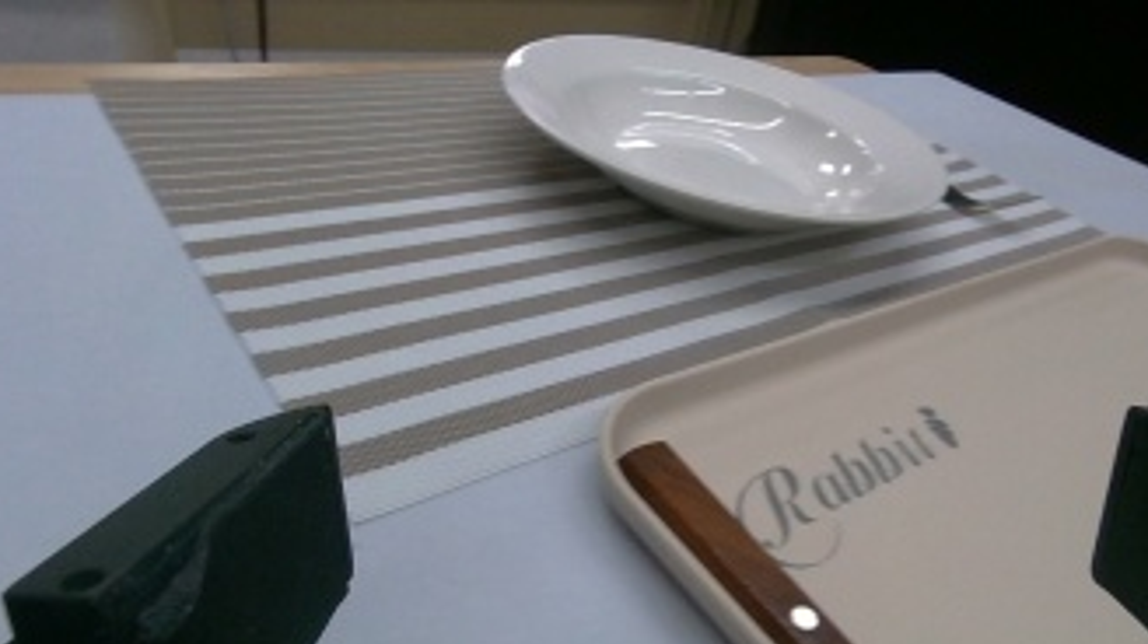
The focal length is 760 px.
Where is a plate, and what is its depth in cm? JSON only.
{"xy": [747, 148], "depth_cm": 41.2}
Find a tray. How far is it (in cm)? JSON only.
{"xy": [978, 379], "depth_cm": 28.5}
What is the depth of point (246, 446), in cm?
7.9
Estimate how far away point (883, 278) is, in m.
0.340
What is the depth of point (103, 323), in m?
0.216
